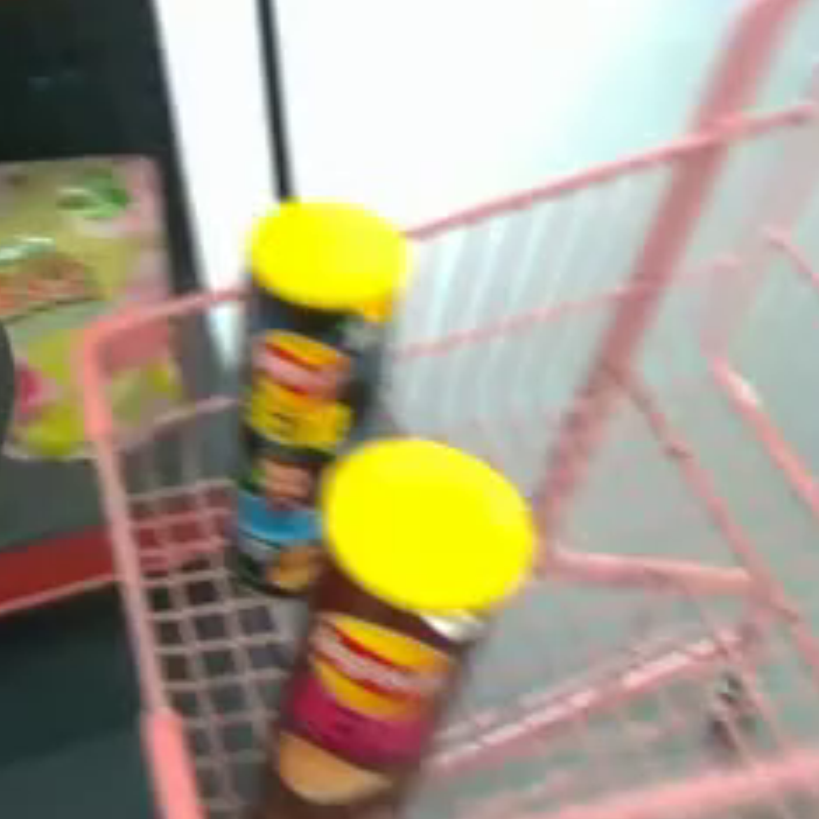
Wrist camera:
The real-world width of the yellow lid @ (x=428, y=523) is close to 66 mm.
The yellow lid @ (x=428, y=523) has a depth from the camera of 349 mm.
